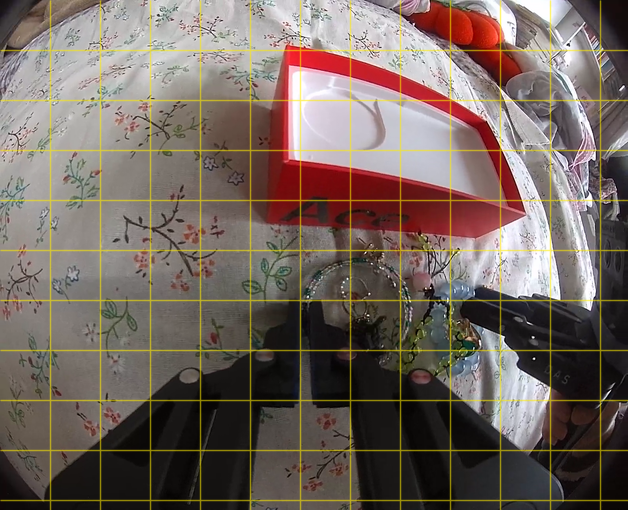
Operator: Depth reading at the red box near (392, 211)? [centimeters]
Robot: 11.8 centimetres
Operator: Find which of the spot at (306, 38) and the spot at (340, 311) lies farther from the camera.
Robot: The spot at (306, 38)
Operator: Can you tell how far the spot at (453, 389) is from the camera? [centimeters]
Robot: 12.1 centimetres
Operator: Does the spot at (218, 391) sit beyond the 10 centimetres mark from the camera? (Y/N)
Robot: N
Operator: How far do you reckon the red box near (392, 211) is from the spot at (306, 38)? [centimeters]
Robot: 26.4 centimetres
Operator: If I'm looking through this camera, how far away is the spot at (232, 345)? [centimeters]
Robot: 10.5 centimetres
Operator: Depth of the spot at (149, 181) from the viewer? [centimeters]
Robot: 11.0 centimetres
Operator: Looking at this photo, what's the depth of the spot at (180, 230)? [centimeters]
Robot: 11.1 centimetres
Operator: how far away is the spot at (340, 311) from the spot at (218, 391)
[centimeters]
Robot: 8.0 centimetres
